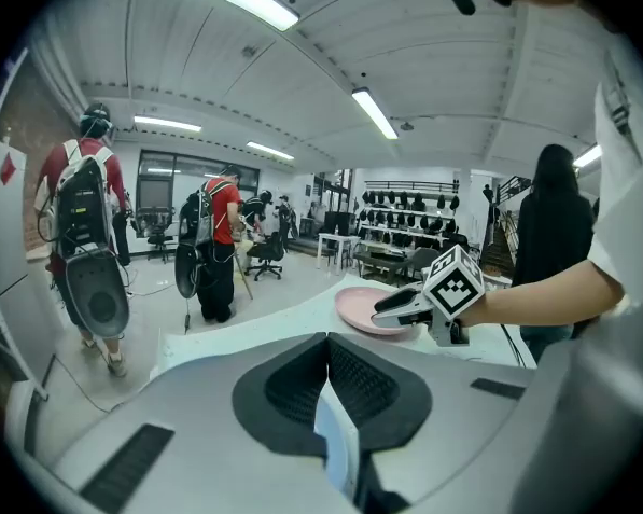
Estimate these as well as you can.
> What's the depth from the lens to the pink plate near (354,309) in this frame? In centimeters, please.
48 cm
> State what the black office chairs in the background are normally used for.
They are normally used for sitting on, such as when working at a desk.
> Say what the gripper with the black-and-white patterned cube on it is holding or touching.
It appears to be holding or touching the edge of a pink plate.
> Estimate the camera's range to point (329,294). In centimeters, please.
60 cm
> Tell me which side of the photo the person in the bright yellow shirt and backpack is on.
Nobody is wearing a bright yellow shirt with a backpack; the people with backpacks on the left are in red shirts.
